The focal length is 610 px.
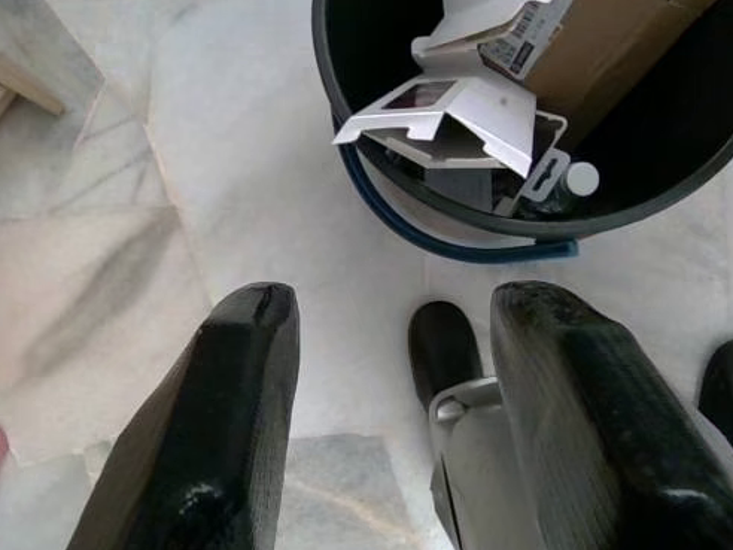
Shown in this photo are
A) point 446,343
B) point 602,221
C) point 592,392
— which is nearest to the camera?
point 592,392

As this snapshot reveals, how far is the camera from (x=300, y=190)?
0.680m

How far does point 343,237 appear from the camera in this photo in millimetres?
672

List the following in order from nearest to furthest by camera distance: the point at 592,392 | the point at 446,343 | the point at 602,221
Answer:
1. the point at 592,392
2. the point at 602,221
3. the point at 446,343

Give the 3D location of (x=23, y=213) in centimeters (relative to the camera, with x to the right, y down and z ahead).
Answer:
(-41.1, -7.3, 70.1)

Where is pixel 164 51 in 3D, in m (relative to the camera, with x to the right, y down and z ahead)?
(-0.242, -0.268, 0.703)

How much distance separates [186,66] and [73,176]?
0.616ft

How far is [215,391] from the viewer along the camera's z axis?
0.064 meters

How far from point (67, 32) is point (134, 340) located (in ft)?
1.267

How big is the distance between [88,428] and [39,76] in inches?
16.75

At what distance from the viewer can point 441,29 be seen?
0.512 meters

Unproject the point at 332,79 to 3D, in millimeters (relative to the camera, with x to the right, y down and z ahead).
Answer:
(-22, -126, 383)

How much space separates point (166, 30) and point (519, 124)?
1.600 feet

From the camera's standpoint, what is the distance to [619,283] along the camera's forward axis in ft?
2.113

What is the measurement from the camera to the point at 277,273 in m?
0.673

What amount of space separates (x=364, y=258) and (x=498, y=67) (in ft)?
0.791

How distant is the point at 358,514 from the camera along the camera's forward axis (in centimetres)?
63.9

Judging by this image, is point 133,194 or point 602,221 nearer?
point 602,221

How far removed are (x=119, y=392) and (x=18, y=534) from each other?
0.640ft

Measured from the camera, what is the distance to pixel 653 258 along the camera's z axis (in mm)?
644

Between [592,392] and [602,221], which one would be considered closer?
[592,392]

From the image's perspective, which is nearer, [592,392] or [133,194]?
[592,392]

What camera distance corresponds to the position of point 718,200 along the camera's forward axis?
0.645 meters
